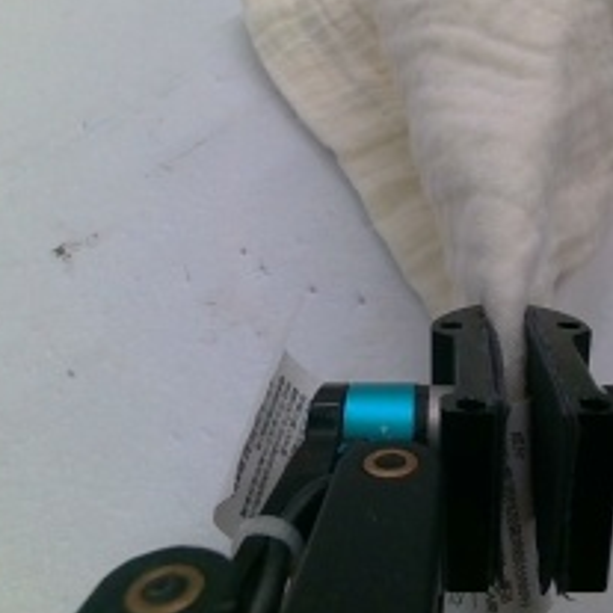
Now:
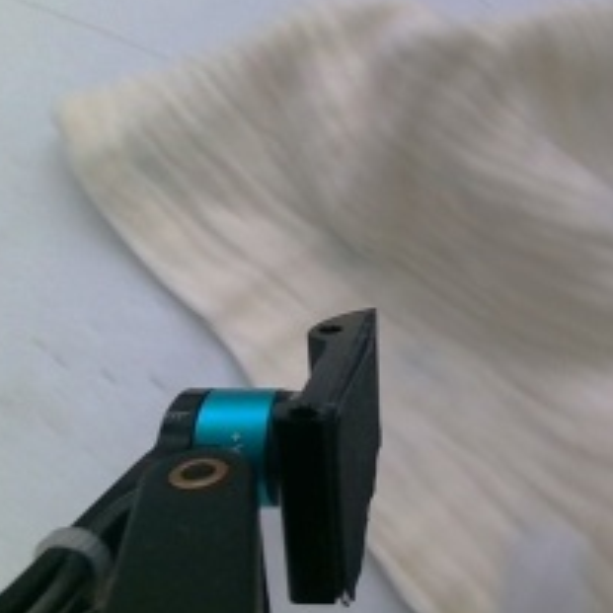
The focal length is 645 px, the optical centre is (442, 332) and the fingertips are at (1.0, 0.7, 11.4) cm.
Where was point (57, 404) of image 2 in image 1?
[261, 309]
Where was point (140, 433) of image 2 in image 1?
[340, 345]
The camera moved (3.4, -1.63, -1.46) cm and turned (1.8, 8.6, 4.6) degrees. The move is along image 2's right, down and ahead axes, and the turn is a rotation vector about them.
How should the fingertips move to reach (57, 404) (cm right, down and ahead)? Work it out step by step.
Same point in image 1: (261, 309)
Lens distortion: small
Corrected for the turn = (261, 309) rotated by (-1.8, -8.6, -4.6) degrees = (151, 348)
Shift in x = 151 − 57 = 94 px
Pixels from centre = 151 − 442 = -291 px
Depth = (focal length × move right − pixels from centre × move ahead) ÷ shift = (645 × 3.4 − (-291) × (-1.46)) ÷ 94 = (2193 − 424.86) ÷ 94 = 1768.14 ÷ 94 = 18.8 cm
Right of the camera = (x − centre x) × depth ÷ focal length = (57 − 442) × 18.8 ÷ 645 = -11.2 cm
Down from the camera = (y − centre y) × depth ÷ focal length = (404 − 332) × 18.8 ÷ 645 = 2.1 cm
Offset = (right, down, depth) − fingertips = (-11.2, 2.1, 18.8) − (1.0, 0.7, 11.4) = (-12.2, 1.4, 7.4) cm
If I closed now, would that point be between the fingertips? no
